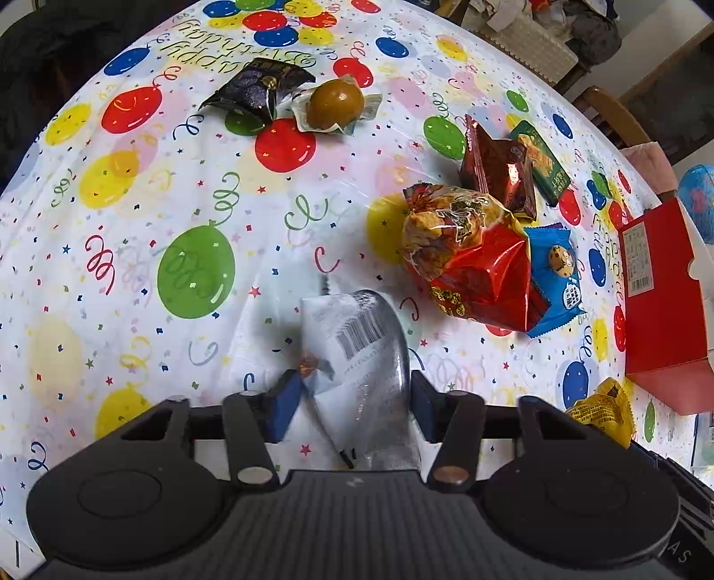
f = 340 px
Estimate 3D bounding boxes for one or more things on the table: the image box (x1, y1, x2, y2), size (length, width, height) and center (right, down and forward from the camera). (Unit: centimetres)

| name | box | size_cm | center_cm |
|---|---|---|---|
| red snack bag | [402, 183, 549, 332] | [8.8, 5.1, 6.7] | [5.4, -1.5, 18.1] |

